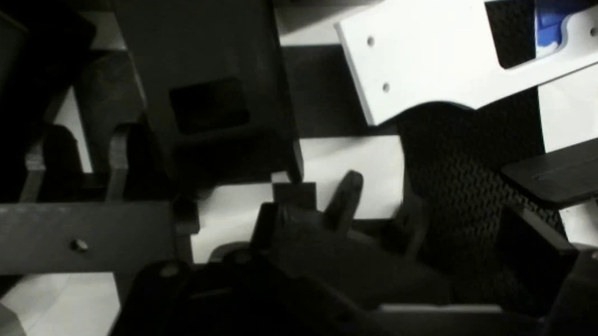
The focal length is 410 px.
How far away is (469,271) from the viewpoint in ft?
0.667

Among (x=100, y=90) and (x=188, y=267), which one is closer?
(x=188, y=267)

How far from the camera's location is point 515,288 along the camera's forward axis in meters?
0.207

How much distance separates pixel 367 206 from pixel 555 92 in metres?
0.098

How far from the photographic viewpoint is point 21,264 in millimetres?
168

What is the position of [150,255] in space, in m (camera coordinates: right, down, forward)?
(-0.059, 0.035, 0.167)

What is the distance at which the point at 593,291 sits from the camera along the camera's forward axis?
0.297 ft

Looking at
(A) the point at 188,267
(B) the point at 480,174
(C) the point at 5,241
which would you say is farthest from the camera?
(B) the point at 480,174

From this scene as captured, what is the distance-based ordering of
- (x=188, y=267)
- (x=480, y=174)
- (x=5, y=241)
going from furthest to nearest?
(x=480, y=174) > (x=5, y=241) > (x=188, y=267)

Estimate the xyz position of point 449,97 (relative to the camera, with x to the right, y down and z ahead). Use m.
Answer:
(0.062, -0.029, 0.165)

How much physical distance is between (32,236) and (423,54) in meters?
0.168

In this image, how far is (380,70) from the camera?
150 millimetres

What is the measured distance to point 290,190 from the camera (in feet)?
0.620

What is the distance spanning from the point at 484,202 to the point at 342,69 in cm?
9.3

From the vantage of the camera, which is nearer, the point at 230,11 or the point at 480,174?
the point at 230,11

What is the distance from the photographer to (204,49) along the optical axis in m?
0.126

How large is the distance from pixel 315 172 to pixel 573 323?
0.120 meters

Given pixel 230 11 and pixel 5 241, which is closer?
pixel 230 11

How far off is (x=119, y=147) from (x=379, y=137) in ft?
0.359

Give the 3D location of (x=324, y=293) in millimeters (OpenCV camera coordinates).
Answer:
(6, 28, 92)

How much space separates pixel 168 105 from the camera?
13.2 cm

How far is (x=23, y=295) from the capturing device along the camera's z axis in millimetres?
214
